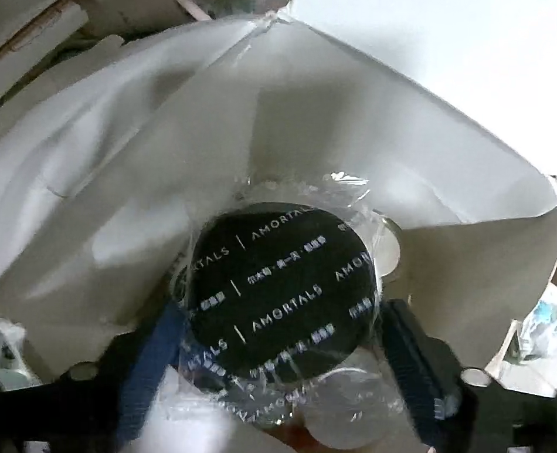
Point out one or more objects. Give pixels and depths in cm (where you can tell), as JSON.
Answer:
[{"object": "clear wrapper", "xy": [278, 288]}, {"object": "open white box", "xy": [445, 22], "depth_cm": 10.9}]

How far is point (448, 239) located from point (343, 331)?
115 millimetres

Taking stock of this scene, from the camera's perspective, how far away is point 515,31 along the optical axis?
0.329ft

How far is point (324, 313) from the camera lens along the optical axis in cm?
11.3

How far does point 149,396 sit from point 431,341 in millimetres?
75

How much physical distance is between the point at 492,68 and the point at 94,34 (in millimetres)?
244

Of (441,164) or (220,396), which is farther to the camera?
(441,164)

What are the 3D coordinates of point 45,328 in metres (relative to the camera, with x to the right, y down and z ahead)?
(-0.076, 0.034, 0.097)

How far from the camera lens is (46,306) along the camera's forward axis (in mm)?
104

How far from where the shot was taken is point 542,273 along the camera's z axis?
109 mm

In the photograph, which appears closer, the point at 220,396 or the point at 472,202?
the point at 220,396

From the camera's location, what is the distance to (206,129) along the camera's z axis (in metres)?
0.145

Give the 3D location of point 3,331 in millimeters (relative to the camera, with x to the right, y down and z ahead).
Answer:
(-84, 33, 83)

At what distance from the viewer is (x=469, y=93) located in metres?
0.119

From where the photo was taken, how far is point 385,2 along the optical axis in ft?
0.369

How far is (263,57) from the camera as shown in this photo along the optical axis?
0.462ft

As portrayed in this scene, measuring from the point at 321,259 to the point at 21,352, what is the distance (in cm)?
10.2

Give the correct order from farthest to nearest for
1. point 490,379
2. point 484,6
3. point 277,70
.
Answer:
point 277,70, point 484,6, point 490,379
